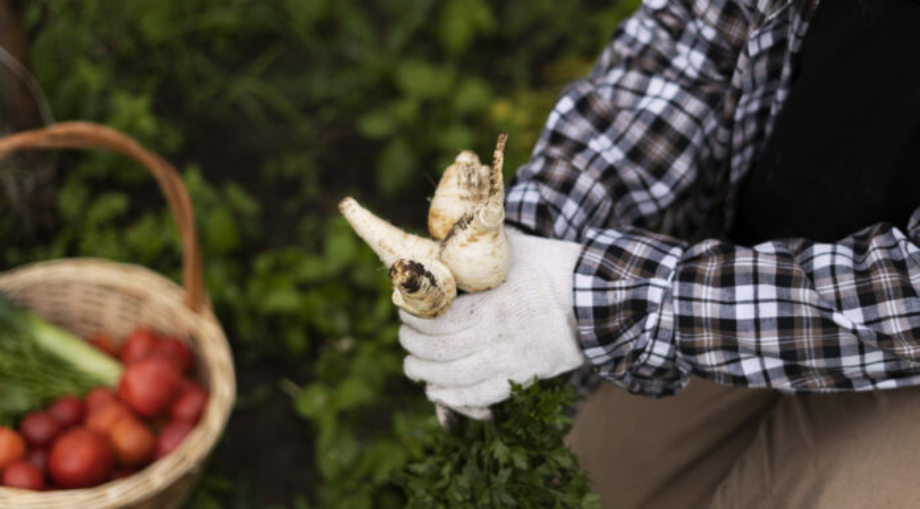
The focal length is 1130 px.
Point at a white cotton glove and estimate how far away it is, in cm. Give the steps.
Location: (500, 331)
Edges: (427, 390), (580, 249)
Size in the image = sqrt((580 - 427)^2 + (390 - 249)^2) = 208 px
Real size: about 13.0 cm
Distance = focal length * real size / size in the image = 1130 * 13.0 / 208 = 70.6 cm
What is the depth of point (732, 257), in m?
0.692
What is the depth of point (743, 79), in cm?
75.5
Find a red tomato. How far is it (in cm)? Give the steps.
Location: (79, 459)
Edges: (48, 469), (111, 448)
Size in the image = sqrt((111 - 48)^2 + (469 - 448)^2) = 66 px
Real size: about 5.6 cm
Distance = focal length * real size / size in the image = 1130 * 5.6 / 66 = 95.9 cm
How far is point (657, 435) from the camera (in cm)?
78.0
